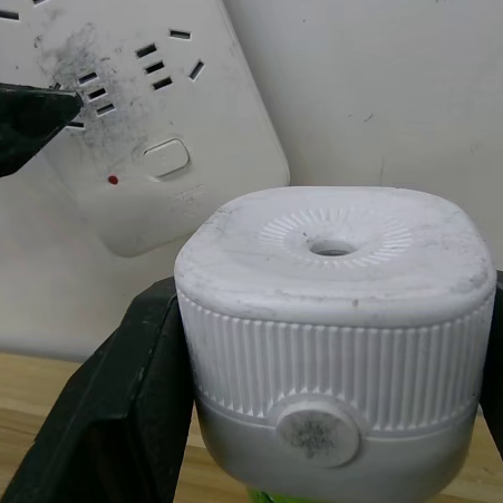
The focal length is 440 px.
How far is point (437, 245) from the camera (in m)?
0.08
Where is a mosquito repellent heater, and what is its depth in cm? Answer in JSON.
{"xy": [330, 302], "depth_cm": 6.1}
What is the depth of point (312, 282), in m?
0.07
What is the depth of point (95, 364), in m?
0.07
